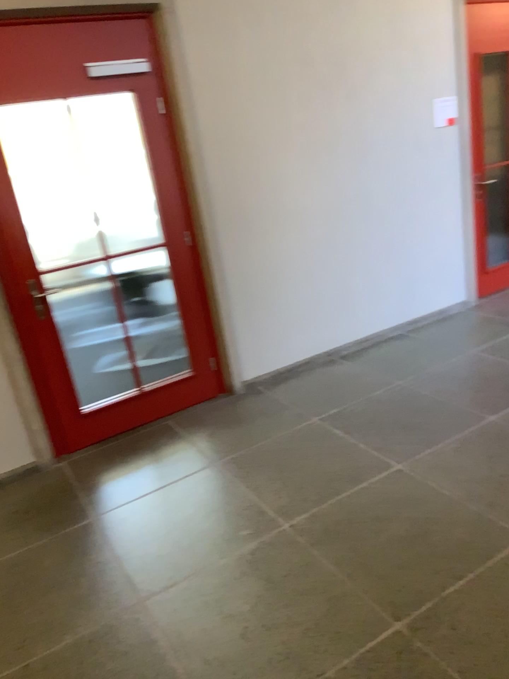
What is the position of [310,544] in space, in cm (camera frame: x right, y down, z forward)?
(24, 88, 233)

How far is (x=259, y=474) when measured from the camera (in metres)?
2.89

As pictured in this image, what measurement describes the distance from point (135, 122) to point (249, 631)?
8.72 ft

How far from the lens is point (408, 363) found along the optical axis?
3.89m

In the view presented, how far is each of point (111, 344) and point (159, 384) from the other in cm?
44

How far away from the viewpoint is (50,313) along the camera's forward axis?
126 inches

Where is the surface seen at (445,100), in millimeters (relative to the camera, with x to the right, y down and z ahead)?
(1442, -1735, 4211)

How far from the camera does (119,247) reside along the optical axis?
3316 millimetres

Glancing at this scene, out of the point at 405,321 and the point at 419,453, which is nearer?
the point at 419,453

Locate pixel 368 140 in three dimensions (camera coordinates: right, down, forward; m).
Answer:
(0.84, -1.39, 4.07)

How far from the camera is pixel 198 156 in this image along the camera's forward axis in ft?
11.4

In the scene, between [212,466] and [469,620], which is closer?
[469,620]

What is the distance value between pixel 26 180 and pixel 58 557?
1.92 meters

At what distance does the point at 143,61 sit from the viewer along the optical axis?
125 inches

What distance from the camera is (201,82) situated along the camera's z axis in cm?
337

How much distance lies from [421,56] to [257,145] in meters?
1.46

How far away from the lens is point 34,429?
10.8ft

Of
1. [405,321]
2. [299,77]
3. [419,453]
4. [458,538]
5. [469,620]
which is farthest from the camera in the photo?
[405,321]

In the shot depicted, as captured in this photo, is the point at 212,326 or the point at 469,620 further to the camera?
the point at 212,326

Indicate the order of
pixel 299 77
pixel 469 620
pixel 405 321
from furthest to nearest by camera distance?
pixel 405 321 > pixel 299 77 > pixel 469 620

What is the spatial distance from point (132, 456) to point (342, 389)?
54.7 inches

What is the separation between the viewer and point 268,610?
2033mm

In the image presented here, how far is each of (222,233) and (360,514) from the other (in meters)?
1.97
